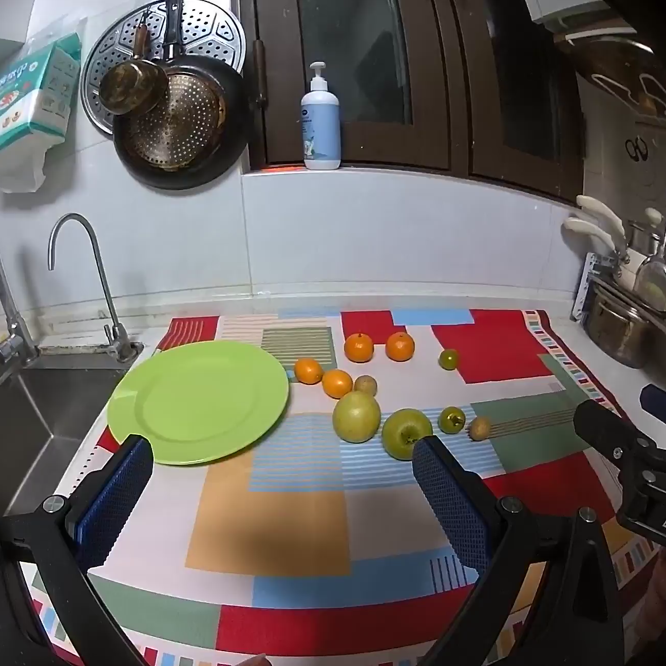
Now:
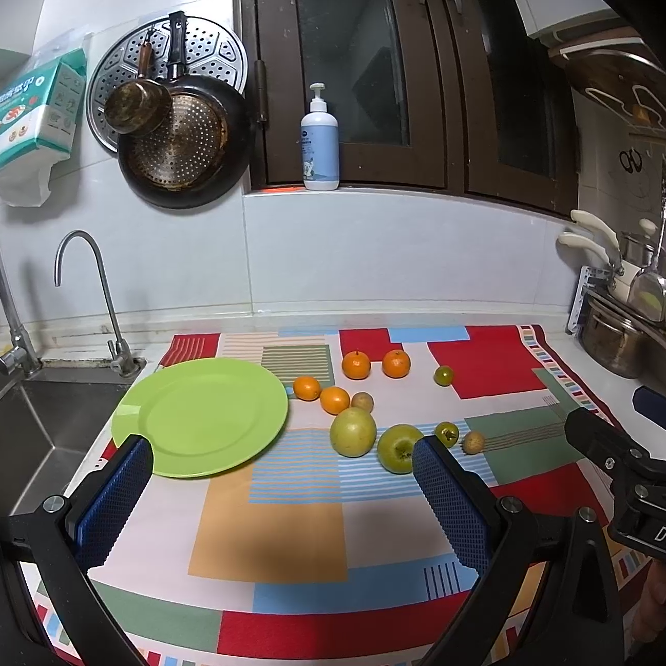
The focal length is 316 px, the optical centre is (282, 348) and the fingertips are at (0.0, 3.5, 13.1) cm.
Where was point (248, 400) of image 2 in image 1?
[246, 385]
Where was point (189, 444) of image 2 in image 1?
[187, 430]
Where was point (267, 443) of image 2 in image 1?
[267, 429]
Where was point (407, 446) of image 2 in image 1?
[412, 431]
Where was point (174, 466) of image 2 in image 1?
[171, 453]
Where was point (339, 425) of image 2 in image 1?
[342, 410]
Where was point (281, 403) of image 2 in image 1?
[281, 387]
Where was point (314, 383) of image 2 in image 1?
[315, 366]
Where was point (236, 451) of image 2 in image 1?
[235, 437]
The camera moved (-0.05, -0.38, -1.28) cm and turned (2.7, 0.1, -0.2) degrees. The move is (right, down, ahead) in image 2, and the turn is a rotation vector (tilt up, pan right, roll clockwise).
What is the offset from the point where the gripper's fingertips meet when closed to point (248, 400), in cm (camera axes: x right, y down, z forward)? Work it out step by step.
In image 1: (246, 385)
Lens distortion: small
Corrected for the turn = (246, 385) rotated by (-2.7, -0.1, 0.2) degrees = (245, 400)
Shift in x = 245 - 248 = -3 px, too small to triangulate
Estimated depth ~ 39.5 cm
Right of the camera ~ -4.3 cm
Down from the camera ~ 6.7 cm
Offset = (right, down, depth) - fingertips = (-4.3, 6.7, 39.5) - (0.0, 3.5, 13.1) = (-4.3, 3.2, 26.4) cm
If I closed now, would that point be between the fingertips? no
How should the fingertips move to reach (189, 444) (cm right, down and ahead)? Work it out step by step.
In image 1: (187, 430)
Lens distortion: small
Corrected for the turn = (187, 430) rotated by (-2.7, -0.1, 0.2) degrees = (185, 446)
Shift in x = 185 - 189 = -4 px, too small to triangulate
Estimated depth ~ 33.4 cm
Right of the camera ~ -10.5 cm
Down from the camera ~ 10.9 cm
Offset = (right, down, depth) - fingertips = (-10.5, 10.9, 33.4) - (0.0, 3.5, 13.1) = (-10.5, 7.4, 20.3) cm
If I closed now, would that point be between the fingertips? no
